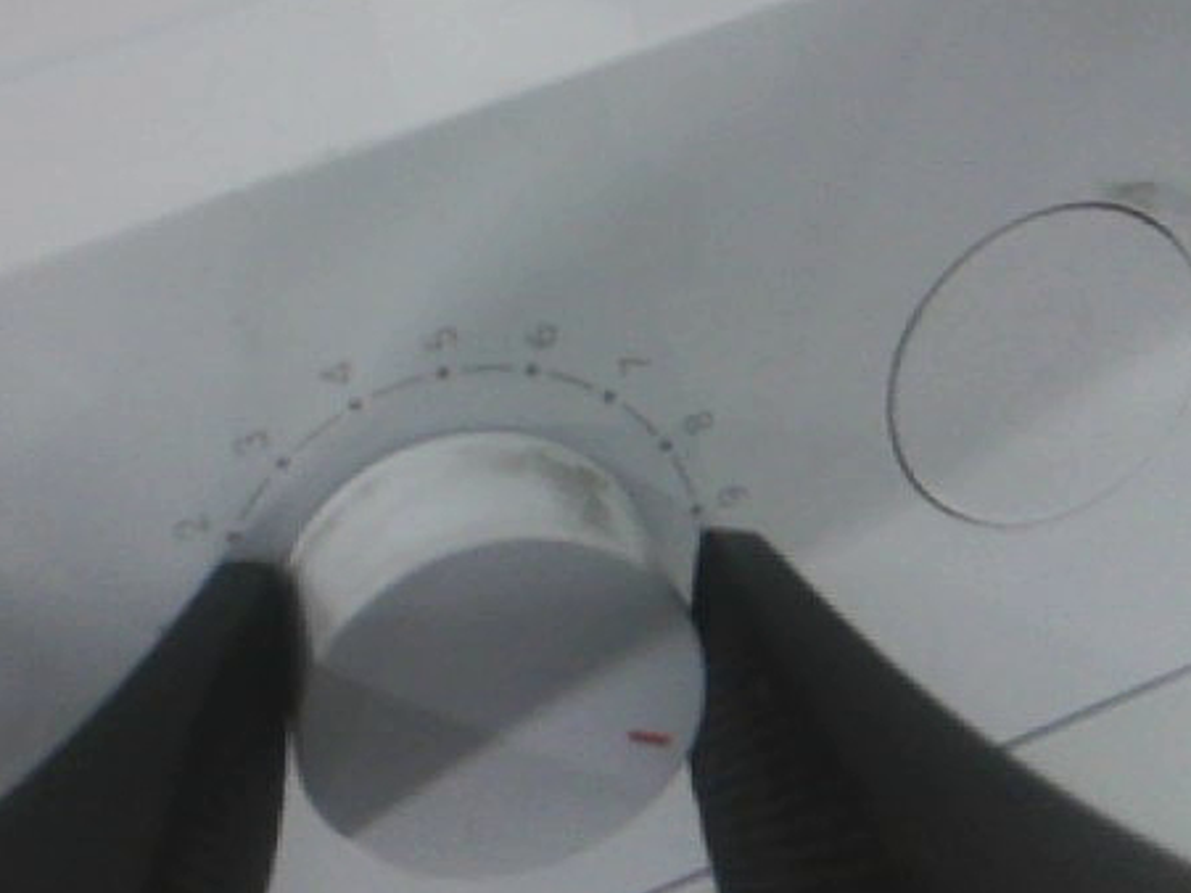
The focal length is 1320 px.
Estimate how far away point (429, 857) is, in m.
0.11
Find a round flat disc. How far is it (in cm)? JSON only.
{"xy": [1052, 365], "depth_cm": 13.3}
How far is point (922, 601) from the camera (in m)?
0.14
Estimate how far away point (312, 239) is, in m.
0.11
